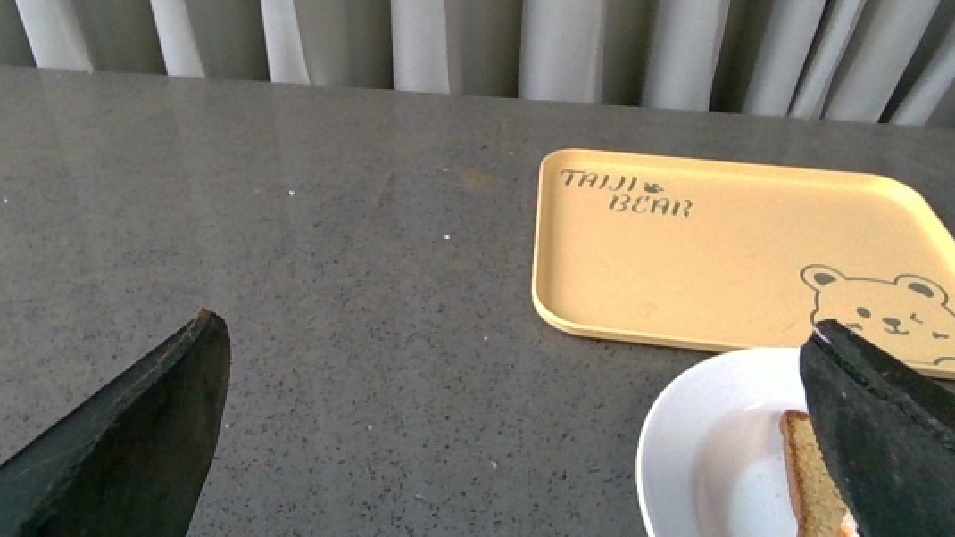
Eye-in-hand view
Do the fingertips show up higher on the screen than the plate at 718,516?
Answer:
yes
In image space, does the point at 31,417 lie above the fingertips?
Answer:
no
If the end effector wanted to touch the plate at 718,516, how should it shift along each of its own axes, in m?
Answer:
right: 0.121 m, down: 0.234 m and forward: 0.135 m
